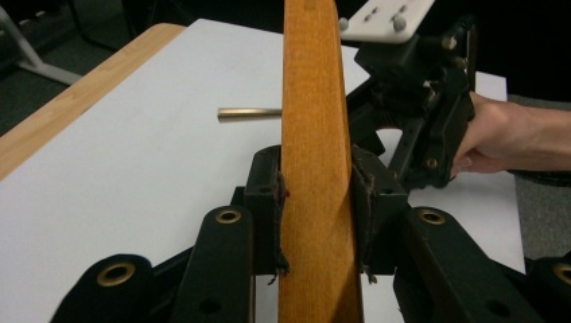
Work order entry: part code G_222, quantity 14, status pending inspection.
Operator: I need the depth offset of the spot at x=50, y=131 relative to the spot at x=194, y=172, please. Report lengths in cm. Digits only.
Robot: 7
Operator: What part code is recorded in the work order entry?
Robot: The recorded part code is G_222.
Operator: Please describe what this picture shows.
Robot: A black gripper holds a long piece of orange-brown wood above a white sheet on a table, while a person's hand holds another black mechanical device on the right and a metal rod is partly hidden behind the wood.
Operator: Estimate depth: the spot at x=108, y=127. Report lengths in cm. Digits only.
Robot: 35
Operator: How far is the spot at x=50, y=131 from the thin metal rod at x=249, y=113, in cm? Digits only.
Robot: 32
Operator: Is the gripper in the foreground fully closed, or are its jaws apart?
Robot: Its jaws are apart, gripping an object.
